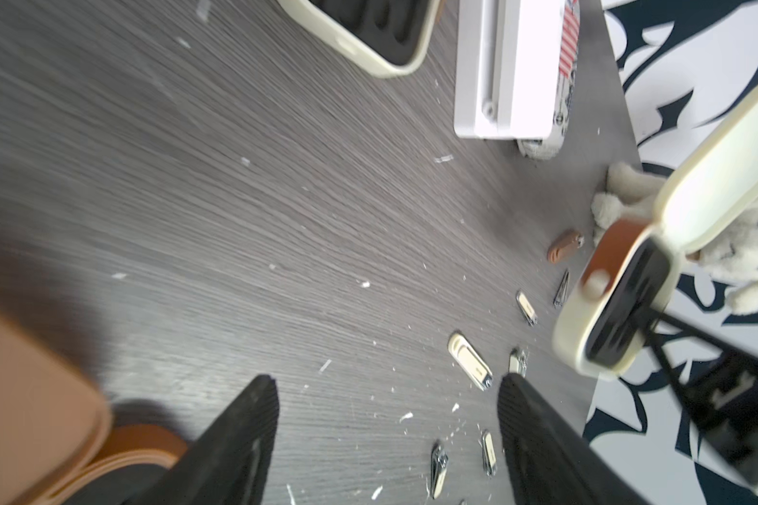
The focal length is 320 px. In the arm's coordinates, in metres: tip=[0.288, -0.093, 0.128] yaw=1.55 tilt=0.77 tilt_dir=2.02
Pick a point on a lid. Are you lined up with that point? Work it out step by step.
Lid: at (738, 162)
Going straight down, the gripper lands at: (248, 286)
Gap right in the picture ≈ 0.281 m
Gap up in the picture ≈ 0.061 m
Picture right, in the arm's axes = (cos(yaw), sin(yaw)) = (cos(1.55), sin(1.55)) = (0.021, 1.000)
Picture up, in the arm's axes = (-sin(yaw), cos(yaw)) = (-1.000, 0.021)
Move = gap right × picture right + gap up × picture up = 0.281 × (0.021, 1.000) + 0.061 × (-1.000, 0.021) = (-0.055, 0.282) m
New position = tip + move = (0.288, -0.093) + (-0.055, 0.282) = (0.233, 0.189) m
Distance to move = √((-0.055)² + 0.282²) = 0.287 m
Lined up (within 0.02 m)? 0.287 ≥ 0.02, so no
